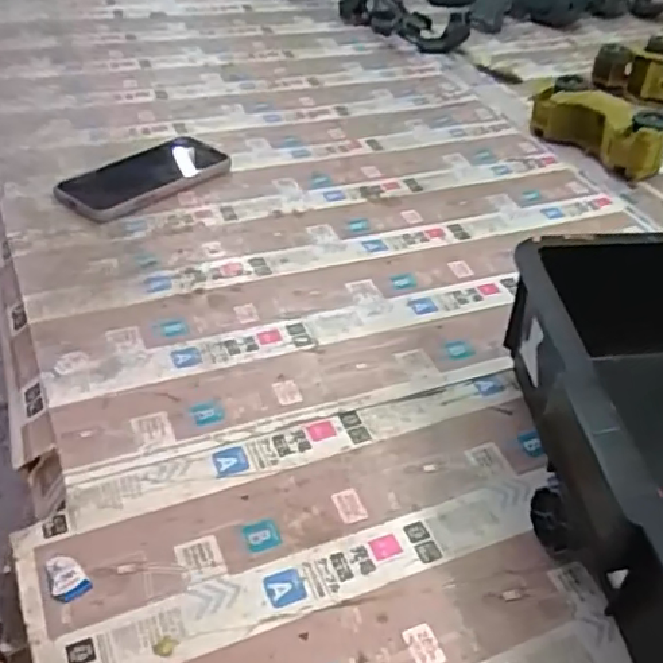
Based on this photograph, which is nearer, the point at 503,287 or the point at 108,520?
the point at 108,520

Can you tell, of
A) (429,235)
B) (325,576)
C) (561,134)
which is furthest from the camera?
(561,134)

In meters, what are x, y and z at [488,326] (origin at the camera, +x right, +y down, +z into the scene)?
(0.123, -0.003, 0.583)

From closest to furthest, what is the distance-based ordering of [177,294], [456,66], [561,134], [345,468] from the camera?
[345,468], [177,294], [561,134], [456,66]

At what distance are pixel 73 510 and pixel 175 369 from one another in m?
0.130

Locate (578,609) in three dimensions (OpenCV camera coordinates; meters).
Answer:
(0.137, 0.154, 0.402)

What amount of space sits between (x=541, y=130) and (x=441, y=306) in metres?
0.375

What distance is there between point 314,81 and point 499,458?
0.672 m

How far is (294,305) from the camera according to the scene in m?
0.601

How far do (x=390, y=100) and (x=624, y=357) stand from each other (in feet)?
1.774

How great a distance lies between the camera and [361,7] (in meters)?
1.197

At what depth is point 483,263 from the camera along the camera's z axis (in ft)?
2.143

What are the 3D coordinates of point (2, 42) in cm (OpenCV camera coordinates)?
(-43.9, -38.4, 105.3)

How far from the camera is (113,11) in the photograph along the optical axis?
1.171 m

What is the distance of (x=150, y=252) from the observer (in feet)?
2.146

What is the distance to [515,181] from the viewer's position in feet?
2.600

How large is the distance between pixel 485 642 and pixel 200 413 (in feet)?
0.760

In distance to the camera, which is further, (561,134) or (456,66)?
(456,66)

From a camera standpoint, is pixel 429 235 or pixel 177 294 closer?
pixel 177 294

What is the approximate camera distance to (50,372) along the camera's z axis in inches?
20.89

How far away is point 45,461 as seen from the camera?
47.6cm

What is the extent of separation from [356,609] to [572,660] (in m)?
0.116

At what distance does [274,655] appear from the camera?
0.376 m
